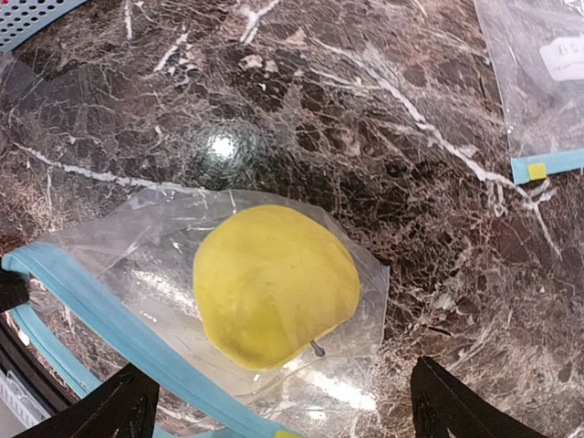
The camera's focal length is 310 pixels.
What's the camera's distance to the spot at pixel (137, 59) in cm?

21.5

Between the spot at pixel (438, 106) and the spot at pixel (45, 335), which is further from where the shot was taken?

spot at pixel (438, 106)

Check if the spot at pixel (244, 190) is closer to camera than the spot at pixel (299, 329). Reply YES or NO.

NO

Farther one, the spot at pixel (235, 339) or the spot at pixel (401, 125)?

spot at pixel (401, 125)

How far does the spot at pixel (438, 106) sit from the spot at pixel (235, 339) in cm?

17.9

